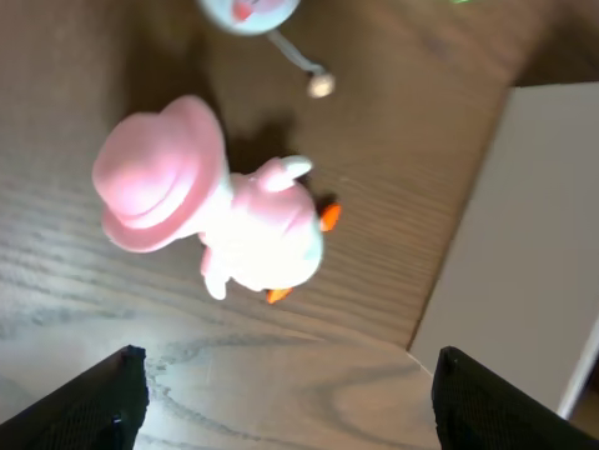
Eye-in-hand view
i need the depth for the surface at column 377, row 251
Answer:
9.9 in
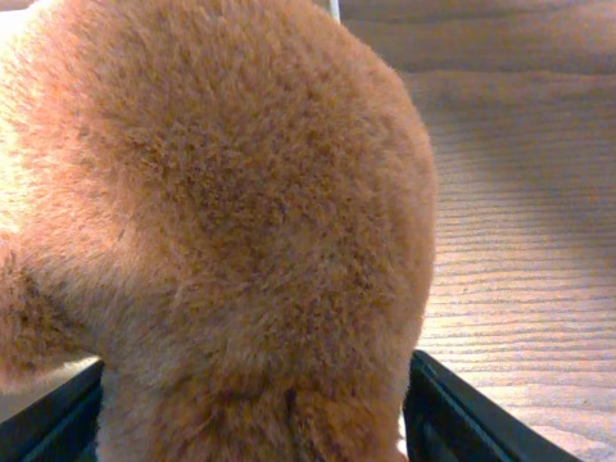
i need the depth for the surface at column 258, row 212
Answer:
2.7 in
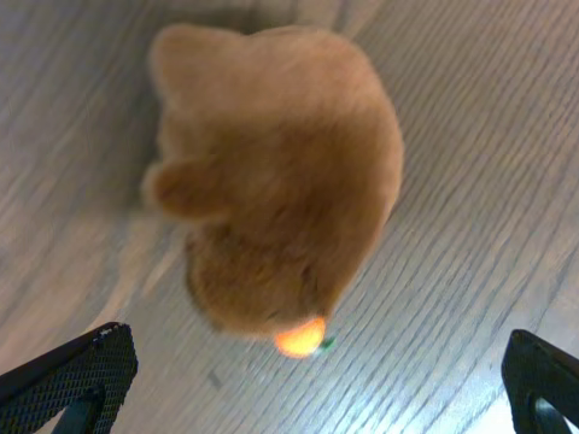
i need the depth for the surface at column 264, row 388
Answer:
7.6 in
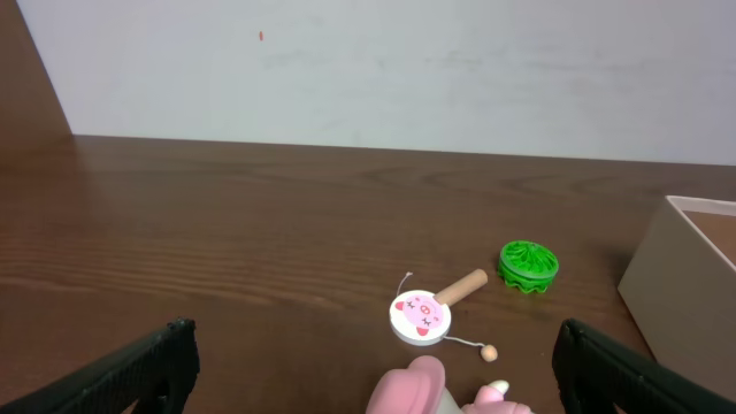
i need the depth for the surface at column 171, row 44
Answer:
21.6 in
